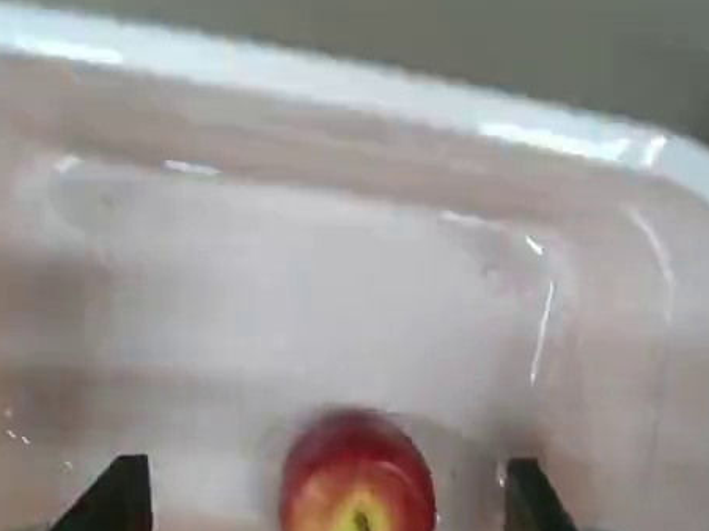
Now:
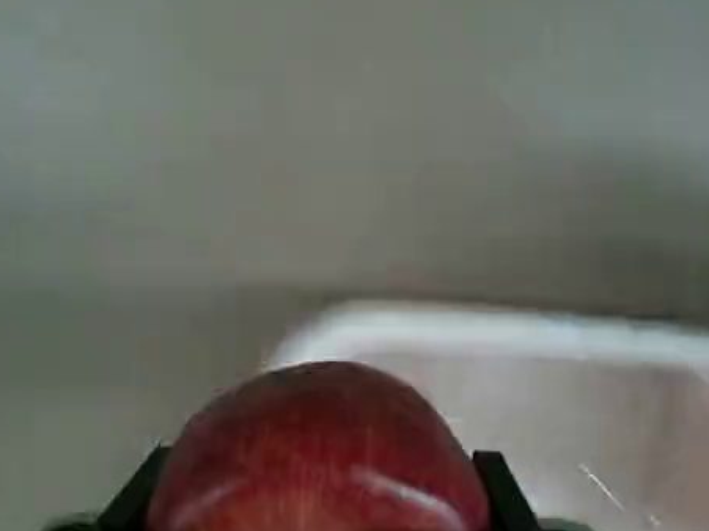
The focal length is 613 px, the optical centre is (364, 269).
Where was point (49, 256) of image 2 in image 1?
out of view
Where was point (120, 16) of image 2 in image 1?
out of view
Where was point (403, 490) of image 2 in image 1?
moved
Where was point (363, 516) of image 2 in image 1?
moved
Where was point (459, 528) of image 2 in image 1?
moved
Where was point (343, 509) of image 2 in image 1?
moved
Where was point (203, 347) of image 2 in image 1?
out of view
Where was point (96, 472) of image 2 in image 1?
out of view
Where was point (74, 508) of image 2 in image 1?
out of view
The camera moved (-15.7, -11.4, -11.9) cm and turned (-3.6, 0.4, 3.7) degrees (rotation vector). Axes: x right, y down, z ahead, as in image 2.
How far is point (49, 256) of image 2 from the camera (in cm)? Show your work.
In image 1: out of view, so can't triangulate
Depth by eye: about 39.8 cm
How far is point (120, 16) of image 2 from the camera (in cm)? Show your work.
In image 1: out of view, so can't triangulate
Depth by eye: about 37.8 cm
